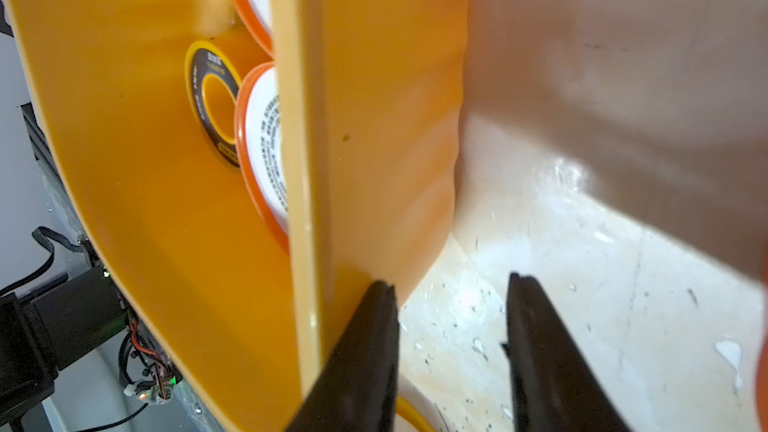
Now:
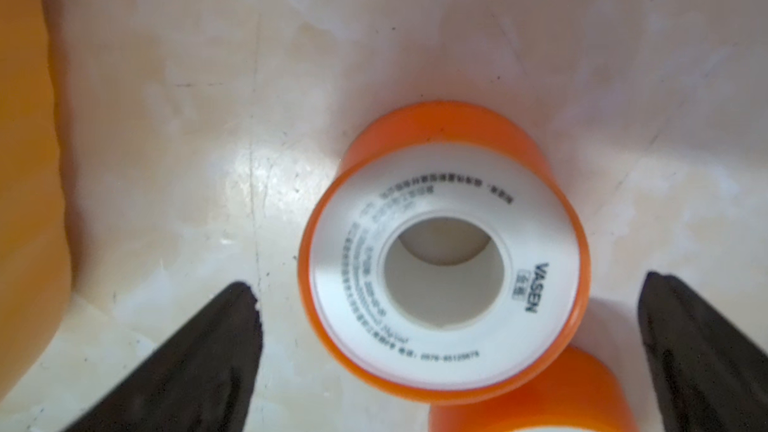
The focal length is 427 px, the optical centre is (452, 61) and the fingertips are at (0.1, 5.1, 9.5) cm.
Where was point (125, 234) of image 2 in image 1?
[497, 188]
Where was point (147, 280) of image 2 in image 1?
[509, 241]
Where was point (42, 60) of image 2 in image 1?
[463, 3]
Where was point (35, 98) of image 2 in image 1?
[451, 47]
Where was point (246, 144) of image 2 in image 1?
[656, 132]
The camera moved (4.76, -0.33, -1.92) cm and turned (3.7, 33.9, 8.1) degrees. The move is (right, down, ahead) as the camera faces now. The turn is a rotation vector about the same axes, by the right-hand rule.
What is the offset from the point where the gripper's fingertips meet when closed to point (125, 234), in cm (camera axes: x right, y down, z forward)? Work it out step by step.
Match in image 1: (497, 188)
Lens distortion: small
Corrected for the turn = (497, 188) rotated by (-3.7, -33.9, -8.1) degrees = (249, 247)
Disparity in x = 249 - 125 = 124 px
Pixels from centre = 249 - 452 = -203 px
Depth = (focal length × move right - pixels from centre × move ahead) / disparity = (427 × 4.76 - (-203) × (-1.92)) / 124 = (2032.52 - 389.76) / 124 = 1642.76 / 124 = 13.2 cm
Right of the camera ≈ -10.1 cm
Down from the camera ≈ 5.0 cm
Offset = (right, down, depth) - fingertips = (-10.1, 5.0, 13.2) - (0.1, 5.1, 9.5) = (-10.2, -0.1, 3.7) cm
Is that point where the fingertips would close? no
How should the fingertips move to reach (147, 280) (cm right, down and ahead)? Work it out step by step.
Match in image 1: (509, 241)
Lens distortion: small
Corrected for the turn = (509, 241) rotated by (-3.7, -33.9, -8.1) degrees = (272, 301)
Disparity in x = 272 - 147 = 125 px
Pixels from centre = 272 - 452 = -180 px
Depth = (focal length × move right - pixels from centre × move ahead) / disparity = (427 × 4.76 - (-180) × (-1.92)) / 125 = (2032.52 - 345.6) / 125 = 1686.92 / 125 = 13.5 cm
Right of the camera ≈ -9.7 cm
Down from the camera ≈ 6.5 cm
Offset = (right, down, depth) - fingertips = (-9.7, 6.5, 13.5) - (0.1, 5.1, 9.5) = (-9.8, 1.4, 4.0) cm
Is that point where the fingertips would close? no
